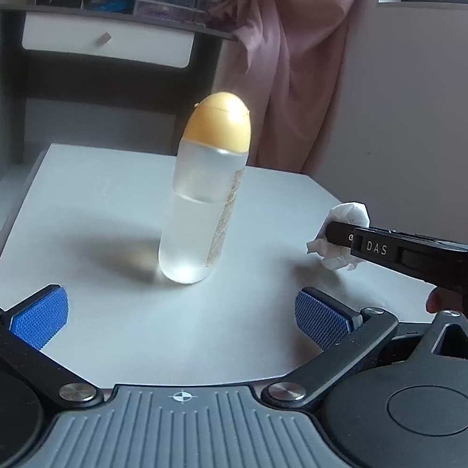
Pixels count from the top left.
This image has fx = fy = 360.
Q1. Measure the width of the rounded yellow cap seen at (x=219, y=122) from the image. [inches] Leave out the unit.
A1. 1.5

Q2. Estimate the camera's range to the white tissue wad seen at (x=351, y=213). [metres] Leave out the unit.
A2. 0.281

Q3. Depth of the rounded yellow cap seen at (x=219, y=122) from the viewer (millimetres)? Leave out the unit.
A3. 211

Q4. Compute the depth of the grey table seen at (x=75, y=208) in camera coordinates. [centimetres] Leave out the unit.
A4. 32.5

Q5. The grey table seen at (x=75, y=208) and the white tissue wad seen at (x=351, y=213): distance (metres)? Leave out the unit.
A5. 0.250

